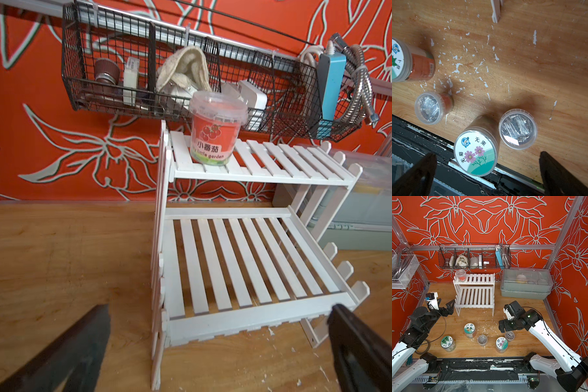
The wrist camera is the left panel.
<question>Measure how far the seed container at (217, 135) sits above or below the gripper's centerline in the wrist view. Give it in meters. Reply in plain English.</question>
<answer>About 0.027 meters up.</answer>
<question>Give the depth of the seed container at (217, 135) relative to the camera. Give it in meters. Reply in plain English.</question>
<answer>0.250 meters, roughly.</answer>
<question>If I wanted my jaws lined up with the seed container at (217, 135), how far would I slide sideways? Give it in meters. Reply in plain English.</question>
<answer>My estimate is 0.001 meters right.</answer>
